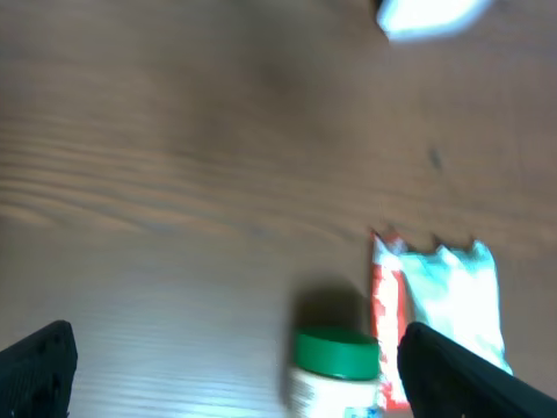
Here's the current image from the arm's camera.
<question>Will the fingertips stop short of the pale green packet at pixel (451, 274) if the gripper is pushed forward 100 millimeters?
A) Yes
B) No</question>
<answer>A) Yes</answer>
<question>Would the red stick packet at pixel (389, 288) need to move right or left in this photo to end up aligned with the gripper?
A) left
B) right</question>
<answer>A) left</answer>
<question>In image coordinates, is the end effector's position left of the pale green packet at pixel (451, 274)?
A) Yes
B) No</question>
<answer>A) Yes</answer>
